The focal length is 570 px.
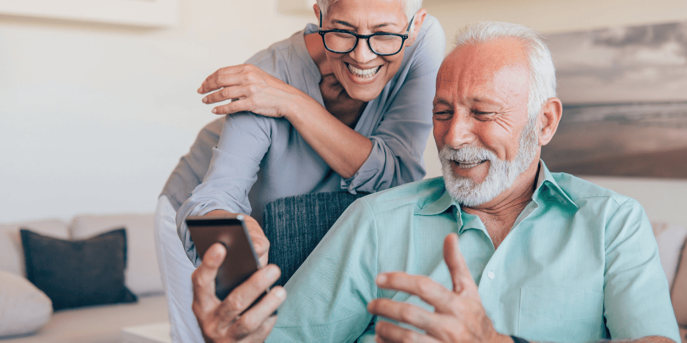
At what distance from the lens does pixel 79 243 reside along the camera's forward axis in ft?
11.3

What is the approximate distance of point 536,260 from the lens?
4.14 ft

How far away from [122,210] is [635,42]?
11.7 feet

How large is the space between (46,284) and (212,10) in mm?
2240

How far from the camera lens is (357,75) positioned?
1.45 metres

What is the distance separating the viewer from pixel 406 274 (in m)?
0.84

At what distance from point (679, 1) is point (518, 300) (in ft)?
9.95

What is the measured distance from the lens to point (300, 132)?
4.89 ft

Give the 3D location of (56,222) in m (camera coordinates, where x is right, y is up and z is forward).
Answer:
(-1.84, -0.33, 3.64)

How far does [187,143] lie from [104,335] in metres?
1.63

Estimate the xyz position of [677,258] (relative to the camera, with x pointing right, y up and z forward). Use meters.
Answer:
(1.96, -0.51, 3.36)

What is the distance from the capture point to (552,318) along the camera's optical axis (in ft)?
3.96

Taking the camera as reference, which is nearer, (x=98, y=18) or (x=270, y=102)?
(x=270, y=102)

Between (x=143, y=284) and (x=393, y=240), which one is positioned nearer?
(x=393, y=240)

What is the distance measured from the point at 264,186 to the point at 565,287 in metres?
0.84

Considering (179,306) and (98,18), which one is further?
(98,18)

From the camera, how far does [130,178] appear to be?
4.01m

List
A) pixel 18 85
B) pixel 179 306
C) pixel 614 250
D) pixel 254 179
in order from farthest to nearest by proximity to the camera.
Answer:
pixel 18 85
pixel 179 306
pixel 254 179
pixel 614 250

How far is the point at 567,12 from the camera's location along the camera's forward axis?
3.84 m

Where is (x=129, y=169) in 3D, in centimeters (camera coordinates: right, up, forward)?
(-150, 1, 399)

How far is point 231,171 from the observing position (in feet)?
4.65

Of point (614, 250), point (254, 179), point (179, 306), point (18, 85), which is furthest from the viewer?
point (18, 85)

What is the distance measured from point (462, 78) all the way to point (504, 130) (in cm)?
16
